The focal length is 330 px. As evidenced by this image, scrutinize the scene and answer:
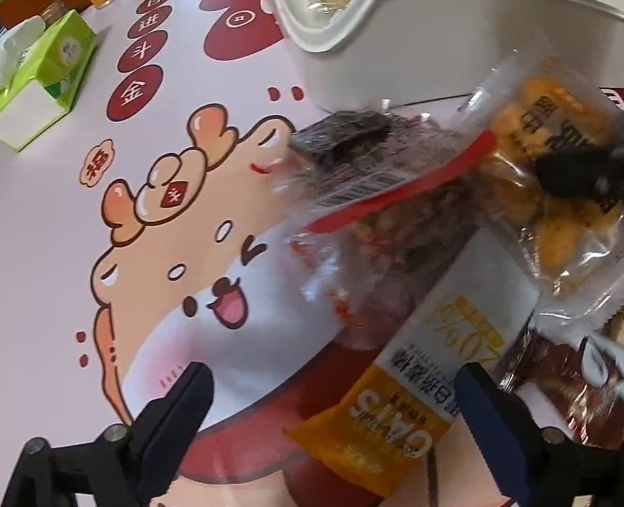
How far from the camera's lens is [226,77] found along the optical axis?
196mm

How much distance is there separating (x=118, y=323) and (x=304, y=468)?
0.402 feet

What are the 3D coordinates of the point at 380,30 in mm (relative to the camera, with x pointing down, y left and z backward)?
(-91, -26, -107)

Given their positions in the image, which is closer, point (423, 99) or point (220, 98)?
point (423, 99)

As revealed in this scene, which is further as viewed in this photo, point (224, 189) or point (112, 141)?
point (112, 141)

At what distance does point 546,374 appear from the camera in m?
0.105

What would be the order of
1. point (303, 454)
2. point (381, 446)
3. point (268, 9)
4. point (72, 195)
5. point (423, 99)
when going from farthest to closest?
point (268, 9) > point (72, 195) > point (423, 99) > point (303, 454) > point (381, 446)

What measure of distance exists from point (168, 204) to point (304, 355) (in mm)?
111

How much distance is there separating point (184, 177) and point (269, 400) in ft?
0.420

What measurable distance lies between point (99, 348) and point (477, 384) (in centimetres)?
18.6

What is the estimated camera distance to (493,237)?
114mm

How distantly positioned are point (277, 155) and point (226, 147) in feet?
0.107

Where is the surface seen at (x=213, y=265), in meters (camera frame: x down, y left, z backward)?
(0.005, 0.048, -0.154)

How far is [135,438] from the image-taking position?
65mm

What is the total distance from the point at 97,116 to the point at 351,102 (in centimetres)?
21.2

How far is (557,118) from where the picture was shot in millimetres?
98

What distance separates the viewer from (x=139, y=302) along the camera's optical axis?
0.155 meters

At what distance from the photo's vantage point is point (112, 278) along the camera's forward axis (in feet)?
0.532

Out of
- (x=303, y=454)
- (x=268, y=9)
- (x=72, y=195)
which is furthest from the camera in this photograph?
(x=268, y=9)

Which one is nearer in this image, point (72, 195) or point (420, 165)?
point (420, 165)

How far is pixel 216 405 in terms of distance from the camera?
134 millimetres

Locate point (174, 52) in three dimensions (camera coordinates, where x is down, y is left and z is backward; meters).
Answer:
(-0.173, 0.118, -0.220)

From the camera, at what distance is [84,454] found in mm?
55
